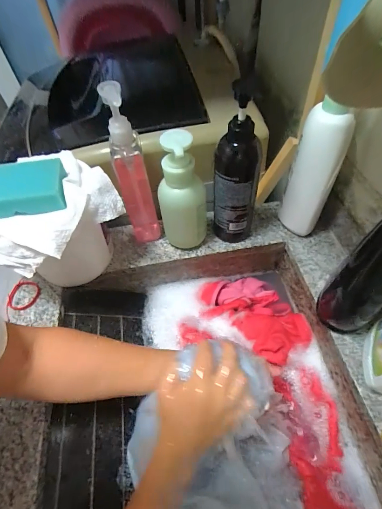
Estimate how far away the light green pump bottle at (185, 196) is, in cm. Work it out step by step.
Endpoints: (179, 128), (183, 249)
Actual span ≈ 19.0 cm
Apparent span = sqrt((183 - 179)^2 + (249 - 128)^2) = 121 px
Focal length ≈ 280 px
Distance = focal length * actual span / apparent span = 280 * 19.0 / 121 = 44.0 cm
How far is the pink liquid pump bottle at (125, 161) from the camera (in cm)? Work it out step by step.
Endpoints: (108, 80), (147, 242)
Actual span ≈ 25.9 cm
Apparent span = sqrt((147 - 108)^2 + (242 - 80)^2) = 167 px
Distance = focal length * actual span / apparent span = 280 * 25.9 / 167 = 43.4 cm
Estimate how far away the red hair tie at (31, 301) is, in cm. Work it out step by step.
Endpoints: (8, 295), (40, 295)
Actual span ≈ 5.3 cm
Apparent span = 40 - 8 = 32 px
Distance = focal length * actual span / apparent span = 280 * 5.3 / 32 = 46.4 cm
